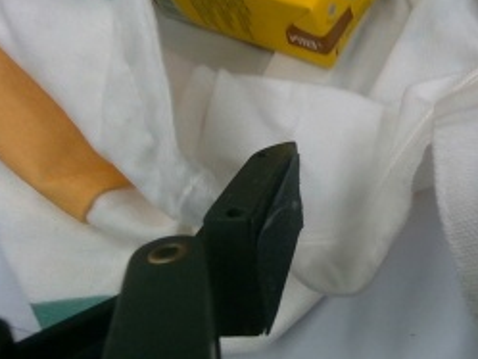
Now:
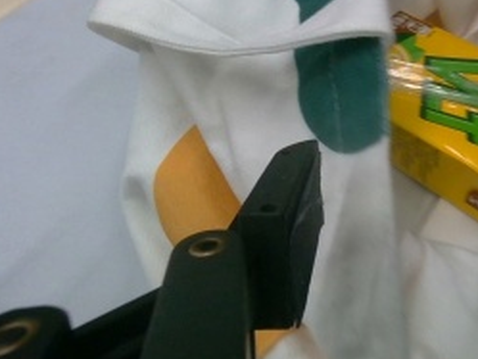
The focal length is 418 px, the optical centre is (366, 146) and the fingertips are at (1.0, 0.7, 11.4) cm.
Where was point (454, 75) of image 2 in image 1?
out of view
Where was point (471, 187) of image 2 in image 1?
[287, 24]
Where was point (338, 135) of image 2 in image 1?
out of view
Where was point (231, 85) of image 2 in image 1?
out of view
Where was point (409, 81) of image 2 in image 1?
out of view
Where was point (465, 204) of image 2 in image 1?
[290, 46]
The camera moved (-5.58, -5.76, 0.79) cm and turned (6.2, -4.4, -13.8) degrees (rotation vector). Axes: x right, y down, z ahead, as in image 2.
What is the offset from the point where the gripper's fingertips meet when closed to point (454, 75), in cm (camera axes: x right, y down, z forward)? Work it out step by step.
Same point in image 1: out of view, so can't triangulate
Depth by eye ≈ 19.7 cm
Right of the camera = (x - centre x) * depth / focal length = (454 - 366) * 19.7 / 418 = 4.1 cm
Down from the camera = (y - centre y) * depth / focal length = (75 - 146) * 19.7 / 418 = -3.3 cm
Offset = (right, down, depth) - fingertips = (4.1, -3.3, 19.7) - (1.0, 0.7, 11.4) = (3.1, -4.0, 8.3) cm
Between the fingers? no
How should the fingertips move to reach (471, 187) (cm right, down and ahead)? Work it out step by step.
Same point in image 1: (287, 24)
Lens distortion: small
Without the rotation = (287, 24) rotated by (-6.2, 4.4, 13.8) degrees = (346, 61)
Shift in y = 61 - 187 = -126 px
Pixels from centre = 61 - 146 = -85 px
Depth = (focal length * move down - pixels from centre * move ahead) / shift = (418 * (-5.76) - (-85) * 0.79) / (-126) = (-2407.68 - (-67.15)) / (-126) = -2340.53 / (-126) = 18.6 cm
Right of the camera = (x - centre x) * depth / focal length = (471 - 366) * 18.6 / 418 = 4.7 cm
Down from the camera = (y - centre y) * depth / focal length = (187 - 146) * 18.6 / 418 = 1.8 cm
Offset = (right, down, depth) - fingertips = (4.7, 1.8, 18.6) - (1.0, 0.7, 11.4) = (3.7, 1.1, 7.2) cm
Between the fingers? no
